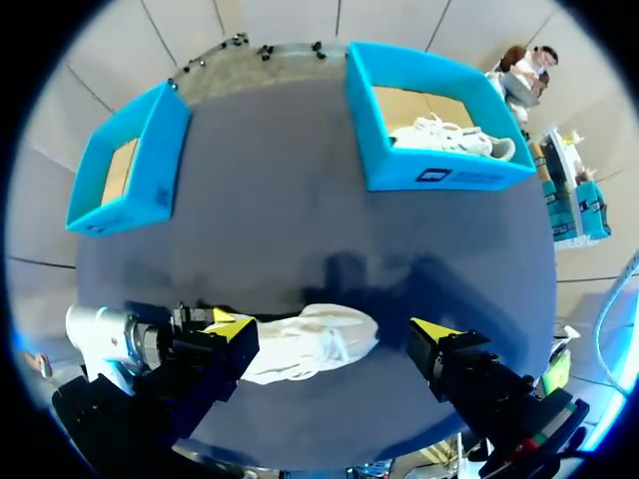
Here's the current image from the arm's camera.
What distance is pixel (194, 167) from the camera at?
About 36.2 centimeters.
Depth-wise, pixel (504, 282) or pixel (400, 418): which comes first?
Pixel (400, 418) is nearer the lens.
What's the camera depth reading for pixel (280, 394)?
Approximately 31.7 centimeters.
